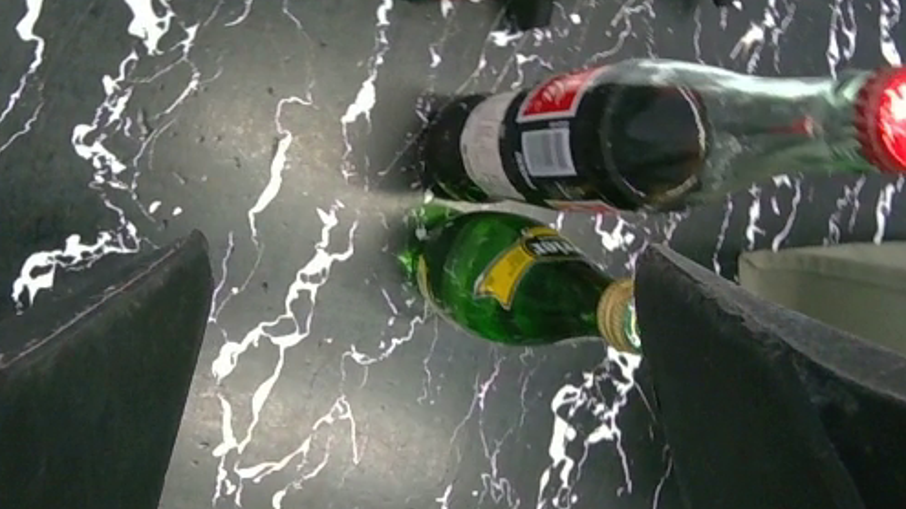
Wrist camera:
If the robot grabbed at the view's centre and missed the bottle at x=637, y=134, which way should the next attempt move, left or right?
right
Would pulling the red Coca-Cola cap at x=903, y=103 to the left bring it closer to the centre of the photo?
yes
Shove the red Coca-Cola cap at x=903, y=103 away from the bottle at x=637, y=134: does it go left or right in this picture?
right
